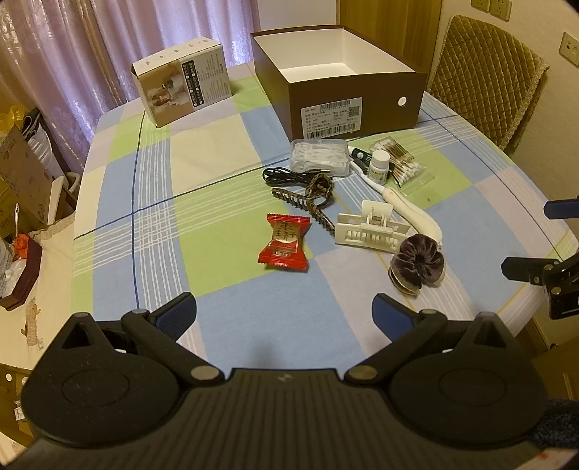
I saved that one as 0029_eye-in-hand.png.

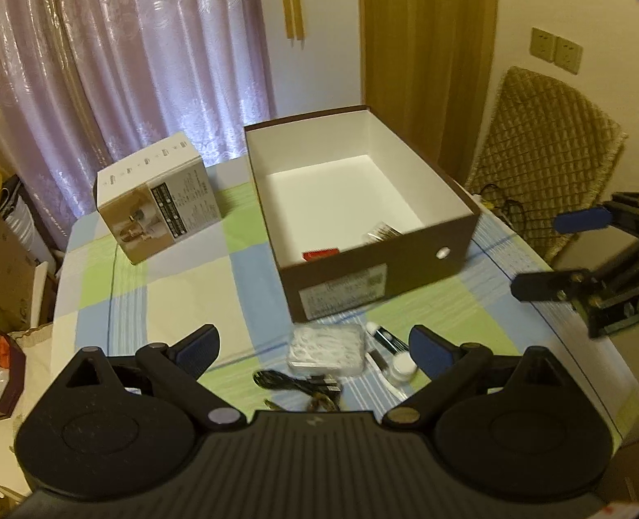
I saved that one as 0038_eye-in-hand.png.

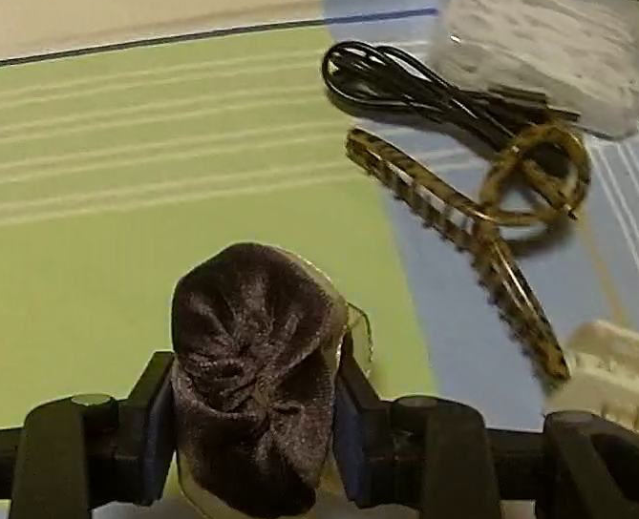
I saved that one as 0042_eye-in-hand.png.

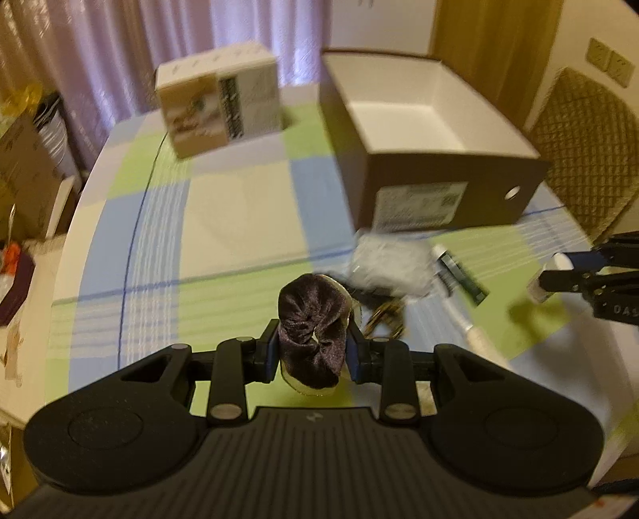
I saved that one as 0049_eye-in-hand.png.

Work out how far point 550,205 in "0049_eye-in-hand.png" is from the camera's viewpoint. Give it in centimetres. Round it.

39 centimeters

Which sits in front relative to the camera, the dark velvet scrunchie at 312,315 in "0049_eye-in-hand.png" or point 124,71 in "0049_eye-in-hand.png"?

the dark velvet scrunchie at 312,315 in "0049_eye-in-hand.png"

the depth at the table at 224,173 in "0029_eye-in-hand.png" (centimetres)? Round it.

40 centimeters

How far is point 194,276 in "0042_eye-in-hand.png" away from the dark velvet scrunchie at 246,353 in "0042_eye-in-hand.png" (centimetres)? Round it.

2 centimeters

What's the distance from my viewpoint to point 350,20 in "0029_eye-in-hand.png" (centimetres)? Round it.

65 centimeters

